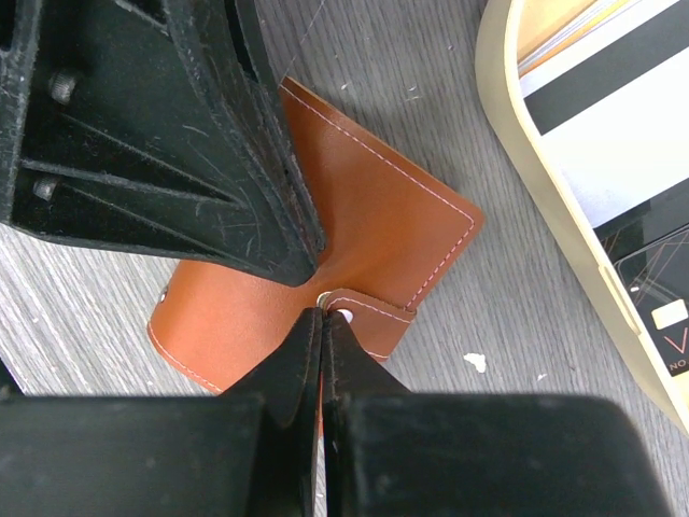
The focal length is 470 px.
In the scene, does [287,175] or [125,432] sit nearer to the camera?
[125,432]

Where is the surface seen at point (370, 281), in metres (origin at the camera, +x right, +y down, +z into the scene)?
(0.008, 0.007, 0.149)

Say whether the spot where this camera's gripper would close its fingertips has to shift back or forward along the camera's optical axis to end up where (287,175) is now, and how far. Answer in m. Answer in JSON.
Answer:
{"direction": "back", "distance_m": 0.030}

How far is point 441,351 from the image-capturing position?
18.6 cm

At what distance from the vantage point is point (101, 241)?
0.365ft

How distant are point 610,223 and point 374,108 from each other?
0.279ft

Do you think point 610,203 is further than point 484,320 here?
No

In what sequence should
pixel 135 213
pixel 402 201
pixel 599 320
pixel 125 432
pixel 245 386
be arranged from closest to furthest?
pixel 125 432
pixel 245 386
pixel 135 213
pixel 402 201
pixel 599 320

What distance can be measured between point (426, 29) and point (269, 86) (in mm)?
68

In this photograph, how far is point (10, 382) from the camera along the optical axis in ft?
0.64

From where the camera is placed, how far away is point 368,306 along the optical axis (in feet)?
0.49

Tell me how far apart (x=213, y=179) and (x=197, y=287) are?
0.168 feet

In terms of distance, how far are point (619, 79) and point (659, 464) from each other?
0.17m

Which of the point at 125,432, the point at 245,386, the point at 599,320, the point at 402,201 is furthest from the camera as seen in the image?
the point at 599,320

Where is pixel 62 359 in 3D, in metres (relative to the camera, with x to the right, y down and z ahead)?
(-0.119, 0.043, 0.191)

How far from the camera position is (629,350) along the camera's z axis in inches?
6.14

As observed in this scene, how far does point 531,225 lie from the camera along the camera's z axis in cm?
16.9

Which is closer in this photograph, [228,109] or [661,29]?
[228,109]

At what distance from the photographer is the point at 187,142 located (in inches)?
3.94

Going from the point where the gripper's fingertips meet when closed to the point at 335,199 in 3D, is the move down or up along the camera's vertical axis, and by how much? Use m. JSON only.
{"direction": "up", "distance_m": 0.038}

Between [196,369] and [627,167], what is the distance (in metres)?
0.15

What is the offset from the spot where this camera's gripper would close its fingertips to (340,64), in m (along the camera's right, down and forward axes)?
(0.007, -0.083, 0.004)

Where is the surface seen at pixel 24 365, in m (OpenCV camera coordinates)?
(-0.137, 0.046, 0.193)

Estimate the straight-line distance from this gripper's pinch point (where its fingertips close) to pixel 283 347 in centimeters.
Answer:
4.1

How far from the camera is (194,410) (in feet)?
0.11

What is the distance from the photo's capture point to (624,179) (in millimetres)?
146

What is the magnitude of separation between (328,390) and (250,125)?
5.5 centimetres
